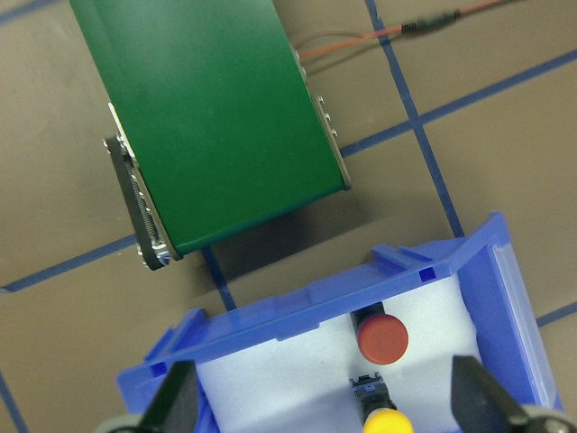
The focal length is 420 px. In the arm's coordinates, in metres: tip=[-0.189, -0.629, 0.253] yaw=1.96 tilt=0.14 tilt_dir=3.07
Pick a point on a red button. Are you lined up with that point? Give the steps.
Red button: pixel (381, 336)
Where the gripper would land: (298, 305)
Gap right in the image ≈ 0.071 m
Gap up in the image ≈ -0.039 m
Image right, in the arm's axes = (cos(yaw), sin(yaw)) = (cos(1.96), sin(1.96)) = (-0.379, 0.925)
Image up, in the arm's axes = (-sin(yaw), cos(yaw)) = (-0.925, -0.379)
Move = gap right · image right + gap up · image up = 0.071 · (-0.379, 0.925) + (-0.039) · (-0.925, -0.379) = (0.009, 0.080) m
Target = tip + move = (-0.189, -0.629) + (0.009, 0.080) = (-0.180, -0.549) m
Distance to move = √(0.009² + 0.080²) = 0.081 m
Lined up (within 0.02 m)? 0.081 ≥ 0.02, so no
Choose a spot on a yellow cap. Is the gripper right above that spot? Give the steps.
Yellow cap: pixel (383, 419)
Where the gripper would land: (298, 305)
Gap right in the image ≈ 0.068 m
Gap up in the image ≈ -0.103 m
Image right, in the arm's axes = (cos(yaw), sin(yaw)) = (cos(1.96), sin(1.96)) = (-0.379, 0.925)
Image up, in the arm's axes = (-sin(yaw), cos(yaw)) = (-0.925, -0.379)
Move = gap right · image right + gap up · image up = 0.068 · (-0.379, 0.925) + (-0.103) · (-0.925, -0.379) = (0.070, 0.102) m
Target = tip + move = (-0.189, -0.629) + (0.070, 0.102) = (-0.119, -0.527) m
Distance to move = √(0.070² + 0.102²) = 0.124 m
Lined up (within 0.02 m)? 0.124 ≥ 0.02, so no
